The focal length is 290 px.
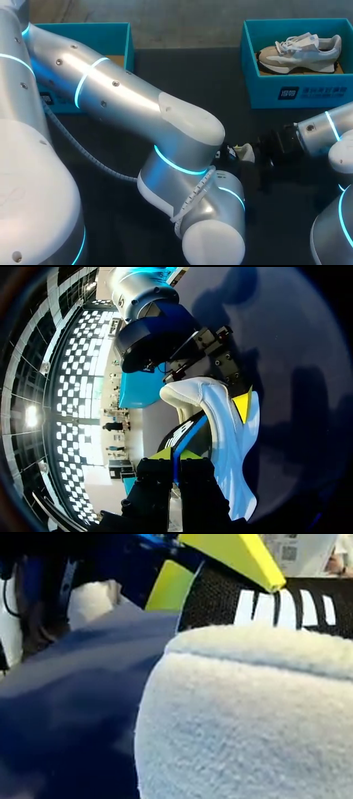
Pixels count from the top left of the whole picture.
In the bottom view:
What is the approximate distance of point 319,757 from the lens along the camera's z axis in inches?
1.63

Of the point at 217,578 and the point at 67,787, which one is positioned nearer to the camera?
the point at 217,578

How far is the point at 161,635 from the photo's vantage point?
17.29 inches

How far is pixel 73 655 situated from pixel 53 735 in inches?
7.92

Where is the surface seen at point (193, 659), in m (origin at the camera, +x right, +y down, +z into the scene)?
(0.003, -0.001, 0.053)

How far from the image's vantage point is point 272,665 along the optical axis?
47mm

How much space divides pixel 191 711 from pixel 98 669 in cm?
31.9

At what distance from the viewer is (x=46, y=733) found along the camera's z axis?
9.48 inches

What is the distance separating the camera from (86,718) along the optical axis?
25.3cm

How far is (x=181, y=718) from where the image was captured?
5.2 centimetres

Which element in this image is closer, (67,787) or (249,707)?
(249,707)

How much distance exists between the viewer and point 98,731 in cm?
23.1

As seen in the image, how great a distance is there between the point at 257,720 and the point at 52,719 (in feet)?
0.85

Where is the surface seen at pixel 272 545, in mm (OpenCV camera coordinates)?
(57, -80, 167)

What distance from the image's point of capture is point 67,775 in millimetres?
188

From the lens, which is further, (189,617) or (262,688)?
(189,617)

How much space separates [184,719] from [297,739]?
0.02 meters
